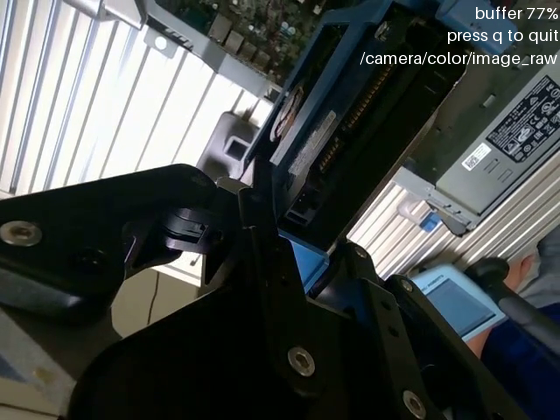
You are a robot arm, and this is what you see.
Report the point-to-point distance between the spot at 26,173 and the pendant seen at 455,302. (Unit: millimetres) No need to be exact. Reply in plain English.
approx 715 mm
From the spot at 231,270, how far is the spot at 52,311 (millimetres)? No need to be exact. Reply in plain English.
It comes to 43 mm.
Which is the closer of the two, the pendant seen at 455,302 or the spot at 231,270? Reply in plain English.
the spot at 231,270
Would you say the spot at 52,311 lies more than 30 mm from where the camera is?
yep
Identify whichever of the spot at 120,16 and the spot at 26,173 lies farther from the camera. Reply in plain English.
The spot at 26,173, I'd say.
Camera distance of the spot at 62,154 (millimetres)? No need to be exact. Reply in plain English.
Around 474 mm.
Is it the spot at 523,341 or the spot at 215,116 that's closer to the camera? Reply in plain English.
Going with the spot at 215,116.
